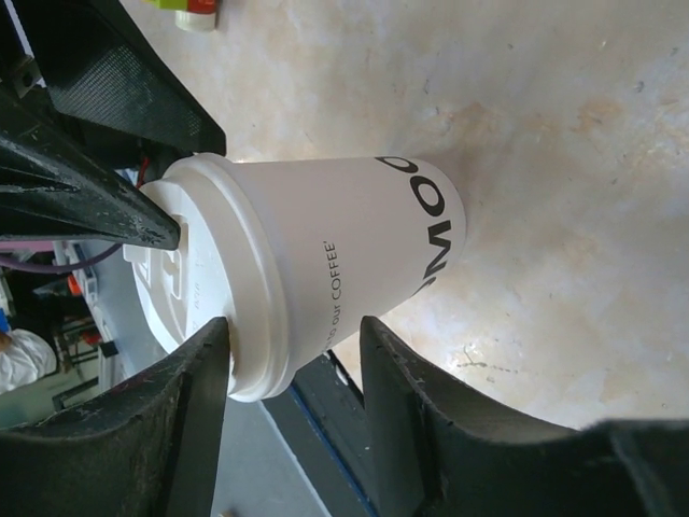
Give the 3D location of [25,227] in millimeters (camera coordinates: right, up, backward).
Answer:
(-108, 10, -149)

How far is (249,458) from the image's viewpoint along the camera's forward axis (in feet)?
1.509

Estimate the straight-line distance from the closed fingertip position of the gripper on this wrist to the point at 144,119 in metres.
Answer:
0.104

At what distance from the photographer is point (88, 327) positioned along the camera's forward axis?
10.211ft

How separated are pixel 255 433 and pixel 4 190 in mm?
353

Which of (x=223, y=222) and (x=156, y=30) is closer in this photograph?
(x=223, y=222)

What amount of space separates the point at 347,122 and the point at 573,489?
0.764 ft

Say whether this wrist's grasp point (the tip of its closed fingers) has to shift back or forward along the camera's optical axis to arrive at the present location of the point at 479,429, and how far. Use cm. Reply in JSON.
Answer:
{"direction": "back", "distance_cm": 8.0}

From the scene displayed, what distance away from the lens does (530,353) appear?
0.207 metres

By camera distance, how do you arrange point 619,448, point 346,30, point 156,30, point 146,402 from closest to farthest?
1. point 619,448
2. point 146,402
3. point 346,30
4. point 156,30

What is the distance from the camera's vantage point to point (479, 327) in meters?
0.223

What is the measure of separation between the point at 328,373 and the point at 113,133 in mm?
297

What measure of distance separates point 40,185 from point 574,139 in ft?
0.589

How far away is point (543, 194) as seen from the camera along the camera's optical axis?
185 mm

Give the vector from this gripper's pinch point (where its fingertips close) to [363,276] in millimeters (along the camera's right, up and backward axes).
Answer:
(21, 15, -11)

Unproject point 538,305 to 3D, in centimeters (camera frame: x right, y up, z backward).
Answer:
(8.0, -1.9, -19.8)

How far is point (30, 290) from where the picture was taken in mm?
2793

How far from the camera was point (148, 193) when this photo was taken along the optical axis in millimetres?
157

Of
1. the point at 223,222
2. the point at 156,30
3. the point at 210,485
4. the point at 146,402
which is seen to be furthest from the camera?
the point at 156,30

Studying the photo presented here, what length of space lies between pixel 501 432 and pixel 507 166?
0.148 m

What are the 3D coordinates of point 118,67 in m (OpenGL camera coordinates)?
(-0.082, 0.069, -0.162)

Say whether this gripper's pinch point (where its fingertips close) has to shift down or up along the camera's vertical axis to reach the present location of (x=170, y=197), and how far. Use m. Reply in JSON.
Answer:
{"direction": "up", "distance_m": 0.041}

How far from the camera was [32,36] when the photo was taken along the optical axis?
0.158 metres

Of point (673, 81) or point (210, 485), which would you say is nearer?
point (210, 485)

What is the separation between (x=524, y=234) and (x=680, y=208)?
0.173 feet

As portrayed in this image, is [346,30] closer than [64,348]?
Yes

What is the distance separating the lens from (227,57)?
0.321m
